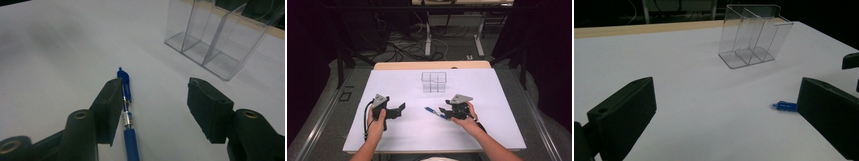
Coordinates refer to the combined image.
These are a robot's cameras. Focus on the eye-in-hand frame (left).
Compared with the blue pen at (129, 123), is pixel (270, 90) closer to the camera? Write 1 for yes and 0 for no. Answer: 0
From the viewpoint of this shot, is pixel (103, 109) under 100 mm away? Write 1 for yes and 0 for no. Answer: 1
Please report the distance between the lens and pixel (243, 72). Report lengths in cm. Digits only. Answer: 21.8
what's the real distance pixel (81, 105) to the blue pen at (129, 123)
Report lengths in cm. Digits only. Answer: 6.8
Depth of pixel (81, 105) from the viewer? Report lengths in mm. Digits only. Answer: 179
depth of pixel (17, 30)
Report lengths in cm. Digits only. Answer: 28.7
